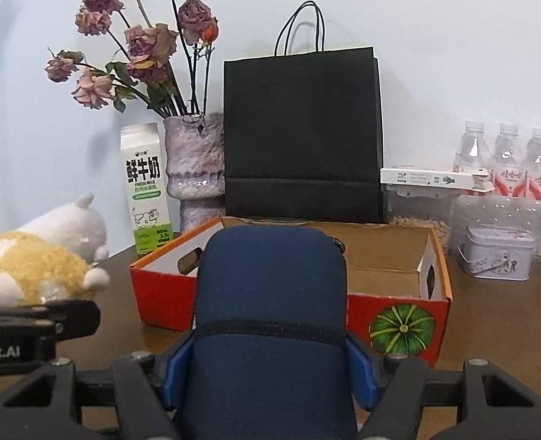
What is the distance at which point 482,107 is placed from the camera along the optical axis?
0.54 meters

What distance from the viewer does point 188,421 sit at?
104 millimetres

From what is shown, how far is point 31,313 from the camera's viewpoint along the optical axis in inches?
4.79

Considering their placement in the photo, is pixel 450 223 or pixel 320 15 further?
pixel 320 15

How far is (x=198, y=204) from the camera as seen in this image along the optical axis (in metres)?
0.65

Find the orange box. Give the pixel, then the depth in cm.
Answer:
(410,316), 29.1 cm

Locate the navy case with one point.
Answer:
[270,289]

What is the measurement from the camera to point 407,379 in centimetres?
8.0

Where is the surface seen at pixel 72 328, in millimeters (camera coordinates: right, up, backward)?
(-92, -48, -149)

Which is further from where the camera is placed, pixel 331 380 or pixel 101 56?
pixel 101 56

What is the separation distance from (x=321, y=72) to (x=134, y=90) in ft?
1.10

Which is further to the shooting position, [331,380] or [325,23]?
[325,23]

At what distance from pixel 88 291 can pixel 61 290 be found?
0.051ft

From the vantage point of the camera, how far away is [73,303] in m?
0.16

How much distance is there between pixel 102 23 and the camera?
1.819ft

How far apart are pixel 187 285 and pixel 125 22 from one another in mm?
672

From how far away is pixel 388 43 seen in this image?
571mm

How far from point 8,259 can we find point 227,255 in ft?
0.40

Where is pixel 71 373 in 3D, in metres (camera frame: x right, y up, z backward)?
(-0.049, -0.037, -0.076)

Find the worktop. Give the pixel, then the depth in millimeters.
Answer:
[517,354], 294 millimeters
